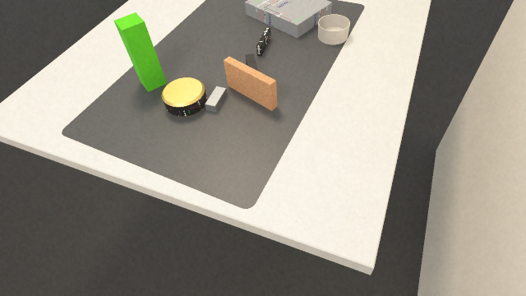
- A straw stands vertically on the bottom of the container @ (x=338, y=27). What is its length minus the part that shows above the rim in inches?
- 1.2 inches
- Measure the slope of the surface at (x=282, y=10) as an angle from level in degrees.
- 0 deg
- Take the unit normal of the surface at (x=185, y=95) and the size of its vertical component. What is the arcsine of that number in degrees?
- 90 deg
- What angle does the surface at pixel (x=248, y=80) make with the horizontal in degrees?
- 90 deg
